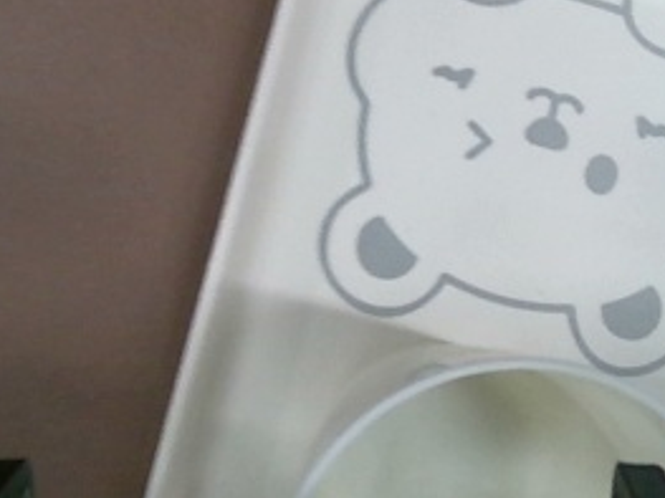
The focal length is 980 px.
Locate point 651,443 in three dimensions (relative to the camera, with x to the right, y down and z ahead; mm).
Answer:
(69, 42, 214)

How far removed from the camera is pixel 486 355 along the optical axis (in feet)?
0.755

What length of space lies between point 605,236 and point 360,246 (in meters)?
0.060

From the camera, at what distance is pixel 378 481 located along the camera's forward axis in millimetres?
231

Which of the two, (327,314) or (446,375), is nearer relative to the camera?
(446,375)

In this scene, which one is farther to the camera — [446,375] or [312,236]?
[312,236]

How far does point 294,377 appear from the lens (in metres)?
0.232

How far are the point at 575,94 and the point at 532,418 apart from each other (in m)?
0.078

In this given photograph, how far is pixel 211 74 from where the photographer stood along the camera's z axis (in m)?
0.232

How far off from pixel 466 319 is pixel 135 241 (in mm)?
80

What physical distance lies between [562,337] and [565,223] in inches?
1.07

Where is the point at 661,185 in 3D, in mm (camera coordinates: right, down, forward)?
(81, -16, 236)

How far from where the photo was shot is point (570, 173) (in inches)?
9.22

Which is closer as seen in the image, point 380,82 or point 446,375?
point 446,375

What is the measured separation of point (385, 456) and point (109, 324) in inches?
2.77

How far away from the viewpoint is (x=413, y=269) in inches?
9.17

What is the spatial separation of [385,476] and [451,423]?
0.76 inches

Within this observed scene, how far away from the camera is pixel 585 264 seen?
236 millimetres

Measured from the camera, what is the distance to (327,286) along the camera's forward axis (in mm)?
232

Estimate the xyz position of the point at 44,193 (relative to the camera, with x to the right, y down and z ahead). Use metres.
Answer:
(-0.066, -0.013, 0.231)

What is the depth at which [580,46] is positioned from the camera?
233 mm
